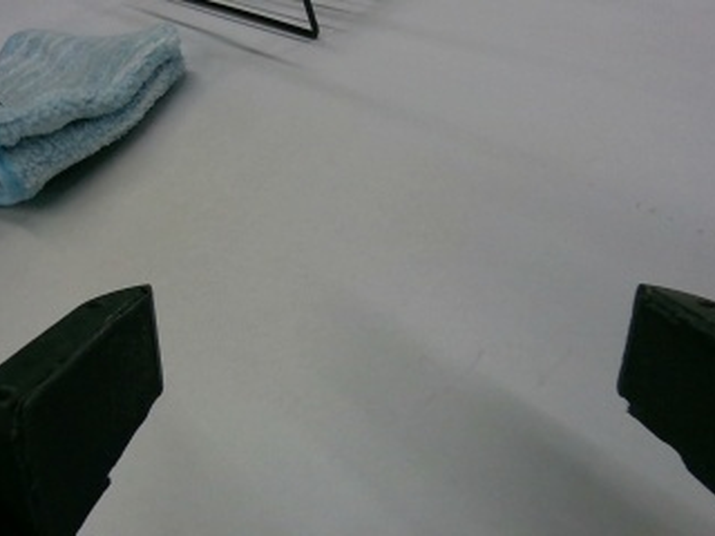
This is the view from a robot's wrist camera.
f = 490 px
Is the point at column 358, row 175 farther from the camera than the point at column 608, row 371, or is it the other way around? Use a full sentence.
In terms of distance to the camera, between the point at column 358, row 175 and the point at column 608, row 371 the larger belongs to the point at column 358, row 175.
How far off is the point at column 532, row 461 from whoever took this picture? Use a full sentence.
The distance from the camera to the point at column 532, row 461 is 127 millimeters.
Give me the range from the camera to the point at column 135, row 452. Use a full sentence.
The estimated depth of the point at column 135, row 452 from the camera is 152 millimeters.
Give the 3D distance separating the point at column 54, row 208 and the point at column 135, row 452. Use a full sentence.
The segment joining the point at column 54, row 208 and the point at column 135, row 452 has a length of 152 millimeters.
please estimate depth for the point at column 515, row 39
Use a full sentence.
The photo places the point at column 515, row 39 at a depth of 246 millimeters.
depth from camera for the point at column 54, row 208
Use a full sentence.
The scene depth at the point at column 54, row 208 is 242 millimeters.
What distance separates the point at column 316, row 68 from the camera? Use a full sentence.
The point at column 316, row 68 appears at a camera distance of 269 millimeters.
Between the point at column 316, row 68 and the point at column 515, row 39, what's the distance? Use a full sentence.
Between the point at column 316, row 68 and the point at column 515, row 39, the distance is 105 millimeters.
